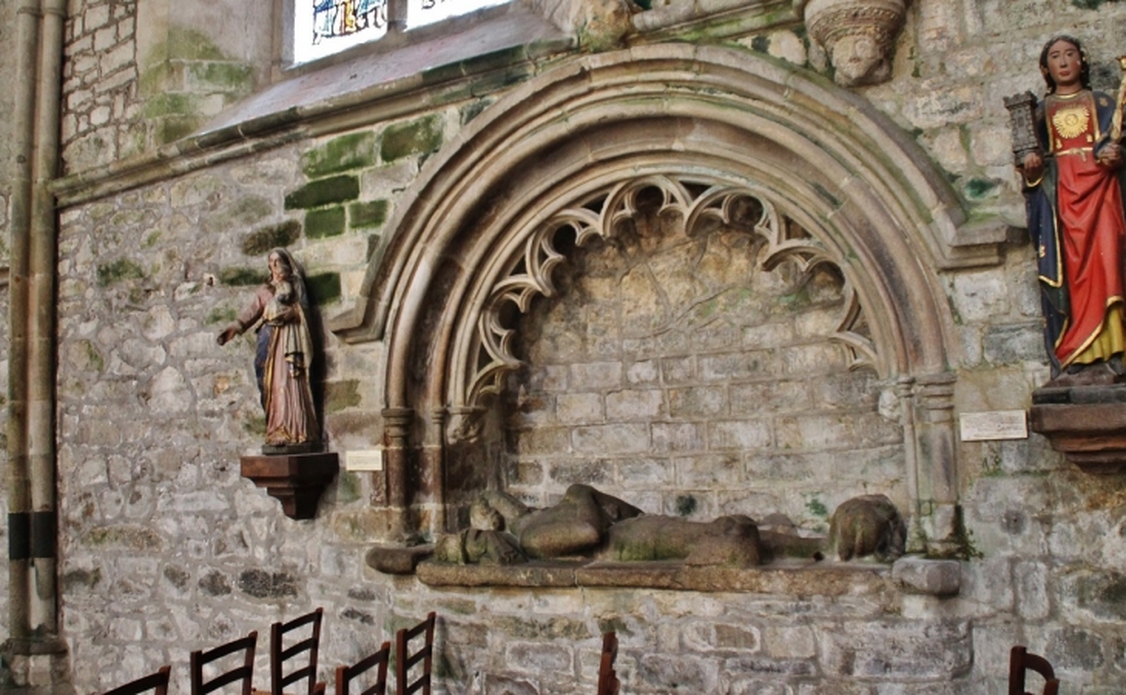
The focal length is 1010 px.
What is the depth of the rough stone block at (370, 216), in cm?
502.0
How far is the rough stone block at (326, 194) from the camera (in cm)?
518.0
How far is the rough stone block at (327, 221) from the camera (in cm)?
516.8
